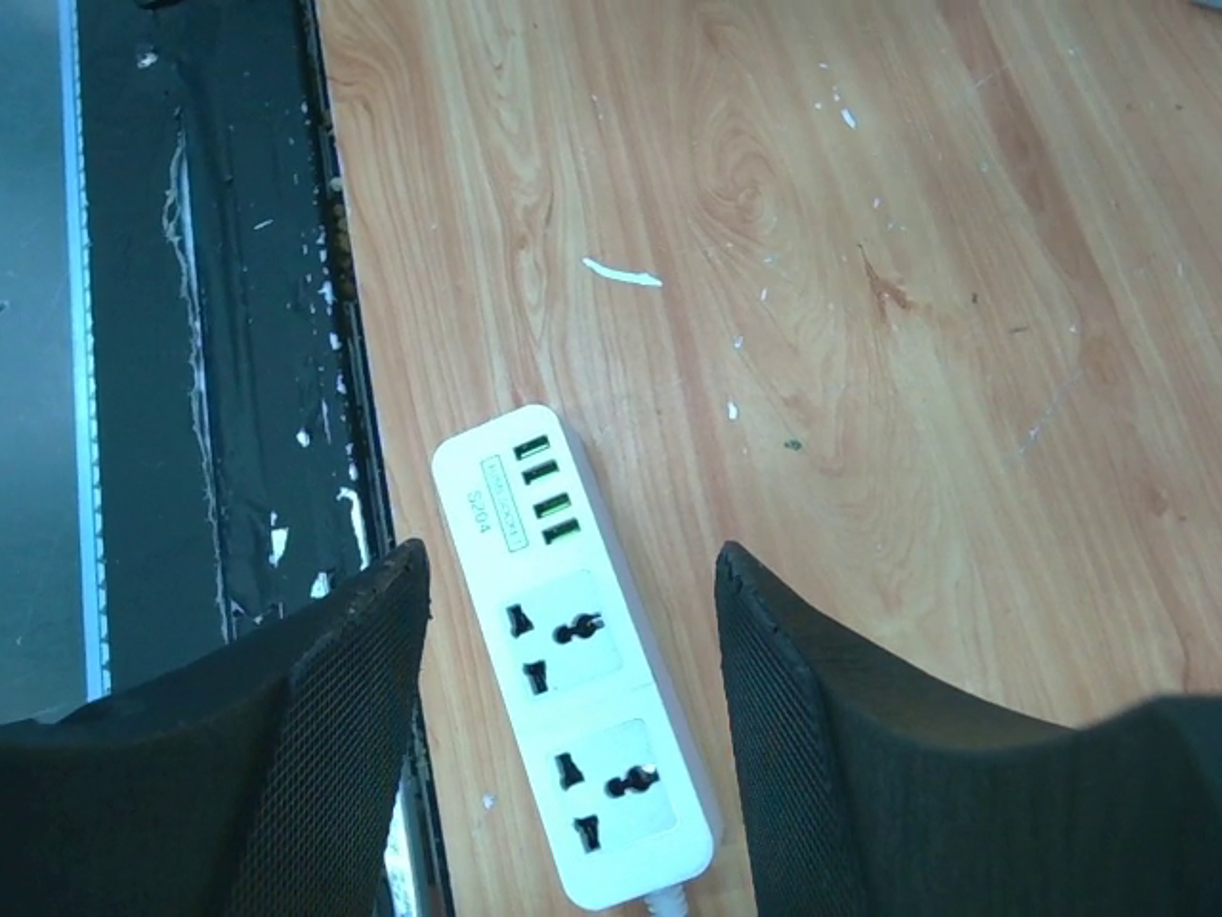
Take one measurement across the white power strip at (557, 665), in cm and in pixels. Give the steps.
Real size ≈ 5.1 cm
Endpoints: (499, 684), (646, 637)
Size in the image = √((646 − 499)² + (684 − 637)²) = 154 px
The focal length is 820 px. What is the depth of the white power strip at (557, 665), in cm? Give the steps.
Distance from the camera = focal length × real size ÷ size in the image = 820 × 5.1 ÷ 154 = 27.2 cm
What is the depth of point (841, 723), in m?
0.072
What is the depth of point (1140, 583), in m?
0.259
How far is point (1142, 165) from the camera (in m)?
0.289
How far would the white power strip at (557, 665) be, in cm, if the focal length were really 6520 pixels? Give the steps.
Distance from the camera = focal length × real size ÷ size in the image = 6520 × 5.1 ÷ 154 = 215.9 cm
